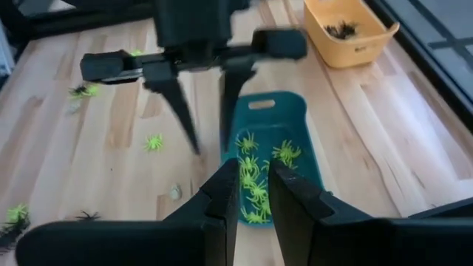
Compared with the fingertips, the black spider at (12, 231) sits off to the side by 285 mm left.
Measured at the fingertips, my distance to the teal bin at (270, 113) is 215 mm.
The estimated depth of the black spider at (12, 231) from the camera is 293 mm.
